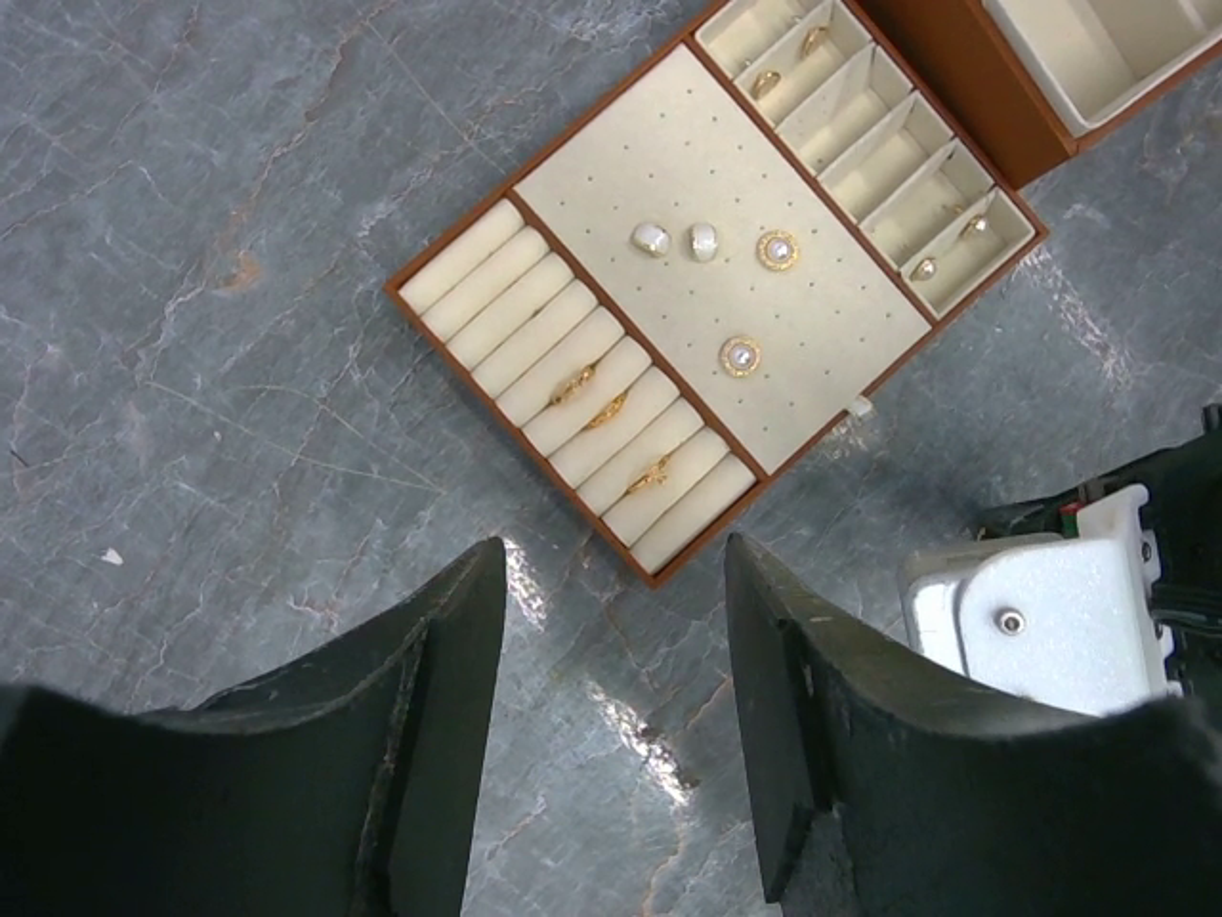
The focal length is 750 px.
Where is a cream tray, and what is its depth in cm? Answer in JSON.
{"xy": [778, 123], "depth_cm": 30.0}
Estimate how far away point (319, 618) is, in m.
0.305
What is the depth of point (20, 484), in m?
0.298
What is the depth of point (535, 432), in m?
0.287
